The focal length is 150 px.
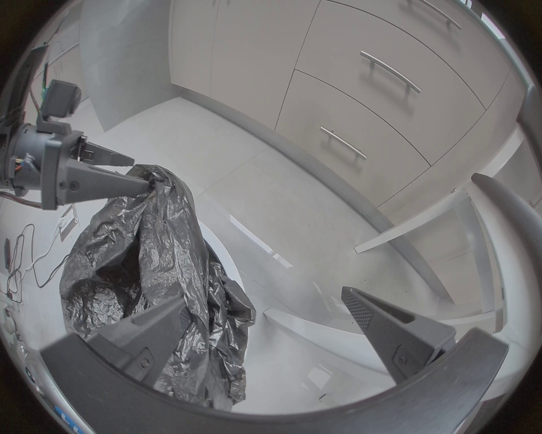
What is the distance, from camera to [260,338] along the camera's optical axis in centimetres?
29.3

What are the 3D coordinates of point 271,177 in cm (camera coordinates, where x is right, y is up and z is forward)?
(-0.1, 14.5, 52.5)

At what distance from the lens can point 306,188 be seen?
54.4cm

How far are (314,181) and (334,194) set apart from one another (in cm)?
10.0

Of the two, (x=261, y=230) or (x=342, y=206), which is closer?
(x=261, y=230)

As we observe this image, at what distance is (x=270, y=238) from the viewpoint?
1.382 feet

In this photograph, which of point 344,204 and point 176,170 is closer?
point 176,170

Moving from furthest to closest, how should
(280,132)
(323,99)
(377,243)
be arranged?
(280,132)
(377,243)
(323,99)

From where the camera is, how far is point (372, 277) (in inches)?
17.41

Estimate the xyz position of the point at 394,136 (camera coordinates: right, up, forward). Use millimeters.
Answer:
(310, 204, 271)

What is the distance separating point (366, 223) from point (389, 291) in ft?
0.962

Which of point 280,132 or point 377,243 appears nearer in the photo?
point 377,243

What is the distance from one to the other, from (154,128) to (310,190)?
780 millimetres

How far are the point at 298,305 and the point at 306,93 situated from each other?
587 millimetres

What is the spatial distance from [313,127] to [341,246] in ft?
1.306

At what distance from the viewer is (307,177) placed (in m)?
0.574

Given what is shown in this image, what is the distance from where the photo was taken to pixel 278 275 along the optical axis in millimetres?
379

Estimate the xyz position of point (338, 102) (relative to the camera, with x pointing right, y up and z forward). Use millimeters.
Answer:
(176, 303, 302)

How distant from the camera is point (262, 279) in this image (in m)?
0.365

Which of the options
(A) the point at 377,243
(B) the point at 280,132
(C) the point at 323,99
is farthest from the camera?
(B) the point at 280,132

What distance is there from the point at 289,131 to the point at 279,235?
34.8 cm

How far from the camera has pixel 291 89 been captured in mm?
343

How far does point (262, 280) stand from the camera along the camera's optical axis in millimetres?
364
